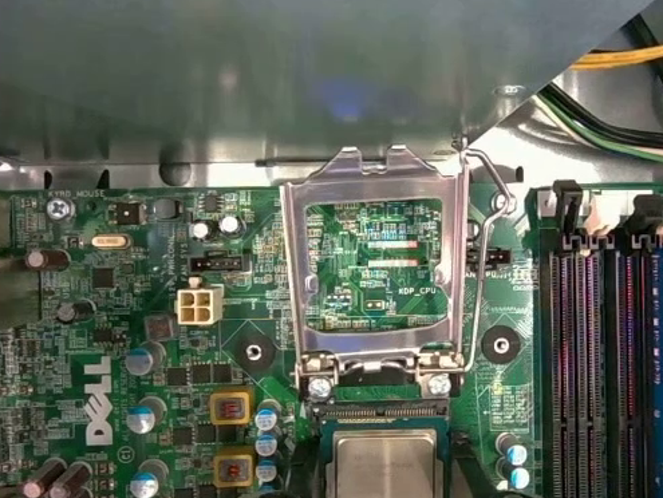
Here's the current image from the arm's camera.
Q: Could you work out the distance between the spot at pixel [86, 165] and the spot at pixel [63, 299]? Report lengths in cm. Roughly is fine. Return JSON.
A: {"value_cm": 4}
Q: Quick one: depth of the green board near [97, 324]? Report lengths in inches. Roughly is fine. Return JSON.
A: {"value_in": 6}
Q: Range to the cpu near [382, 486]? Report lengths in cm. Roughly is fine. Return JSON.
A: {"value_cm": 15}
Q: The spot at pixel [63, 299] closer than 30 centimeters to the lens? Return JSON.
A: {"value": true}
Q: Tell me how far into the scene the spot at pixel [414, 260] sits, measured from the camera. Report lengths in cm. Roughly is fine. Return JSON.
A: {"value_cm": 16}
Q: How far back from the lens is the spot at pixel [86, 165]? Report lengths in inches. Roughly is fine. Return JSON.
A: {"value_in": 7}
